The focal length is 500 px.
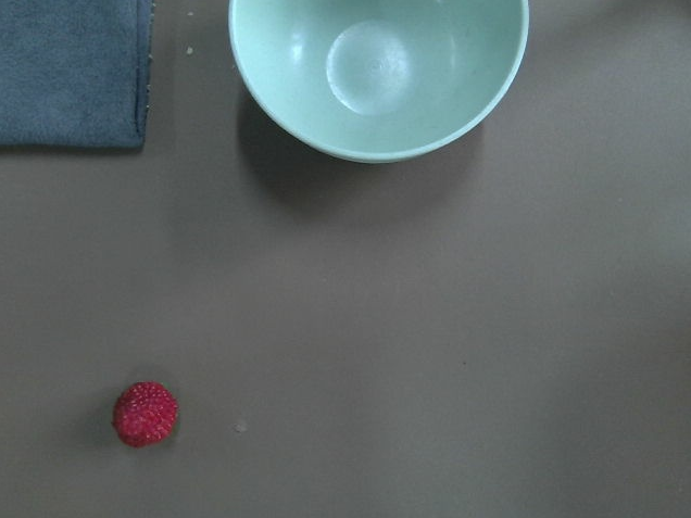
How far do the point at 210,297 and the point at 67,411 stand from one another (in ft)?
0.32

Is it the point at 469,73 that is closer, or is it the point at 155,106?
the point at 469,73

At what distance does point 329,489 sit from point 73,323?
0.545 ft

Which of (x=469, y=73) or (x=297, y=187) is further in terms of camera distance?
(x=297, y=187)

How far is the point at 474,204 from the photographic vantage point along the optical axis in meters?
0.28

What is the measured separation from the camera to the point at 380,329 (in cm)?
27.2

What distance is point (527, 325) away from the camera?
0.886 feet

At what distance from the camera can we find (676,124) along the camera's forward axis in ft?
0.90

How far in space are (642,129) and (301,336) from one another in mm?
219

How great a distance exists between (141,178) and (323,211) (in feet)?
0.34

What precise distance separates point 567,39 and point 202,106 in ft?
0.68

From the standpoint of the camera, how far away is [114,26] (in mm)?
275

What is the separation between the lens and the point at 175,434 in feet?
0.89

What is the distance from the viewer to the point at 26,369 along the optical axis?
0.904 ft

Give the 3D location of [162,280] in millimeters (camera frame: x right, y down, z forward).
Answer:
(-101, 12, 277)

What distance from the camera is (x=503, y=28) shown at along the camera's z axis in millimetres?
234

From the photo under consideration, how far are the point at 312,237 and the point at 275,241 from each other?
0.067ft

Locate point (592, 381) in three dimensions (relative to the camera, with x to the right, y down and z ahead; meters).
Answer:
(0.132, 0.065, 0.267)

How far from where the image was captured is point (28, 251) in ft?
0.92

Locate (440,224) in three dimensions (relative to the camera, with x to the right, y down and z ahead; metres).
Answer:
(0.052, -0.019, 0.275)
